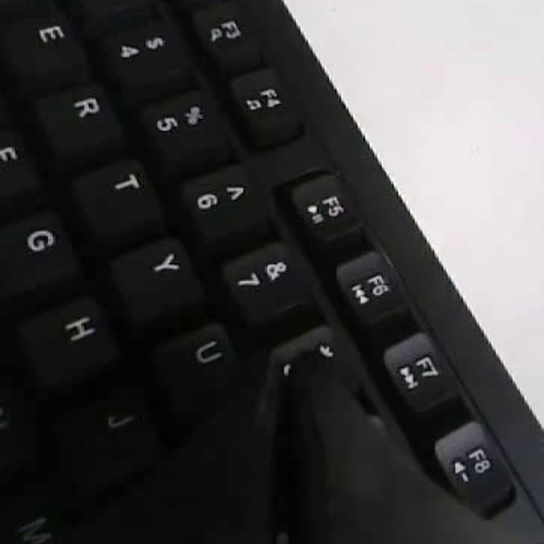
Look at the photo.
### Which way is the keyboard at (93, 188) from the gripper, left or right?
left

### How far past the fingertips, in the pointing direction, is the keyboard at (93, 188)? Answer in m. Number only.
0.038

